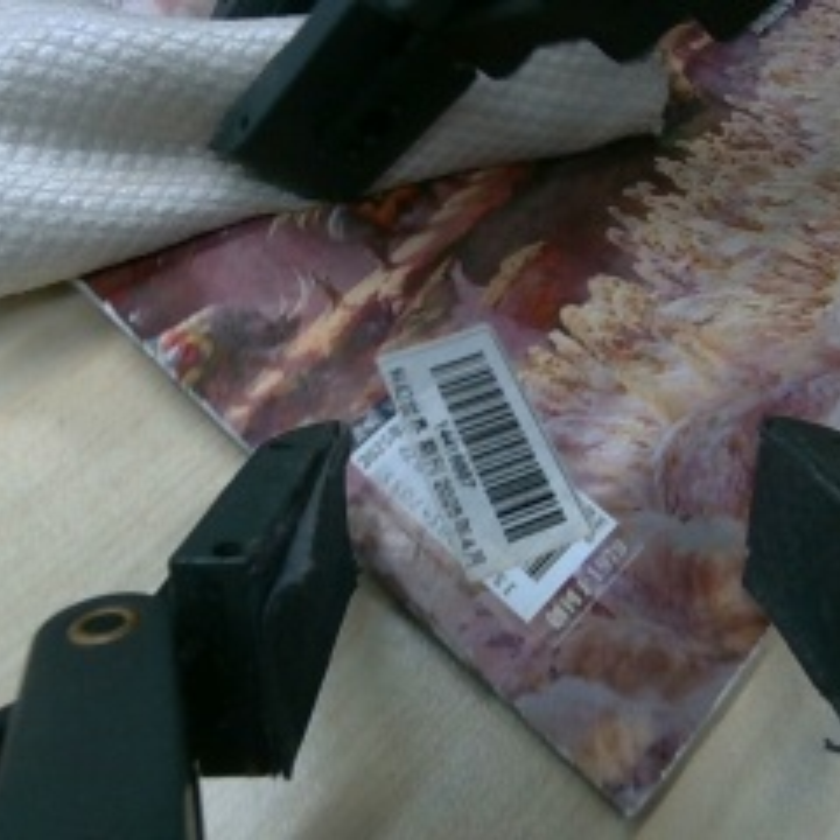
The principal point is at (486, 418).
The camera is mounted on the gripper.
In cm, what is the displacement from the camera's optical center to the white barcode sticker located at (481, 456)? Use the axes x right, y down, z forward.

[-0.1, 0.6, 11.3]

